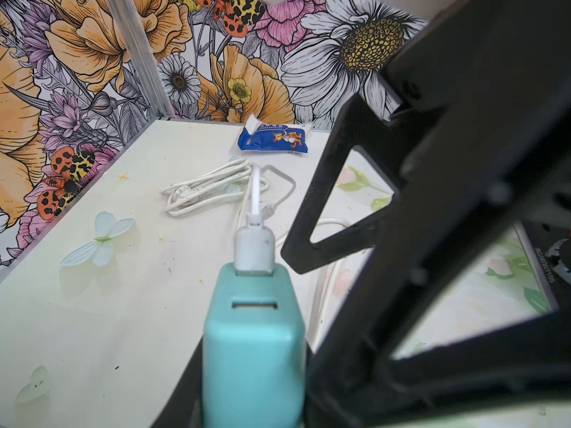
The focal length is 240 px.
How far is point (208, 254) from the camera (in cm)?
36.0
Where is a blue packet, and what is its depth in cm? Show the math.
Pixel: (262, 137)
Edge pixels: (241, 131), (305, 140)
Size in the image = sqrt((305 - 241)^2 + (140 - 131)^2) = 65 px
Real size ≈ 13.4 cm
Depth = focal length * real size / size in the image = 240 * 13.4 / 65 = 49.5 cm
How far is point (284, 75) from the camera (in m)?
0.54
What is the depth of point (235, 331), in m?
0.06
